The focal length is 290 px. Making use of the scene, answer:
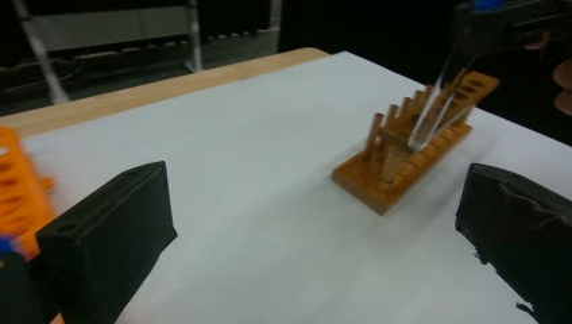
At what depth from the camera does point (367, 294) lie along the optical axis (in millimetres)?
226

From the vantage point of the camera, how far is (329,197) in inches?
11.85

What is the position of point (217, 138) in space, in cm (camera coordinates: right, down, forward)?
(-8.3, -2.9, 35.6)

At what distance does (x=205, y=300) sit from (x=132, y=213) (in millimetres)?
167

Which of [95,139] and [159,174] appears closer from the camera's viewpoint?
[159,174]

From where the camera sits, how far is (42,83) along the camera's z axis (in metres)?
1.583

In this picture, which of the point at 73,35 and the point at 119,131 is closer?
the point at 119,131

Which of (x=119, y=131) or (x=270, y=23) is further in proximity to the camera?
(x=270, y=23)

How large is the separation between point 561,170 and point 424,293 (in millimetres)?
317

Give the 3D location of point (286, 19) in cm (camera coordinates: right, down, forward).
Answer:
(0.3, -71.0, 144.9)

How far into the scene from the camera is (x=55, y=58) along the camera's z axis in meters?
1.710

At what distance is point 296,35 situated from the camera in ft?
4.738

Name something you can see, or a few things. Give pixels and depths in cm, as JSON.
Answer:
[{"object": "wooden rack", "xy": [412, 153], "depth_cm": 24.1}]

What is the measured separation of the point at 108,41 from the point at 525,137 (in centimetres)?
176.0

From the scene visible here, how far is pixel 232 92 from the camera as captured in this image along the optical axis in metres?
0.448

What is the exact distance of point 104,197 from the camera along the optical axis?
6.5cm

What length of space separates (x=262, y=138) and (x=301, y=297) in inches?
7.94

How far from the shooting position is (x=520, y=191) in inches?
2.63
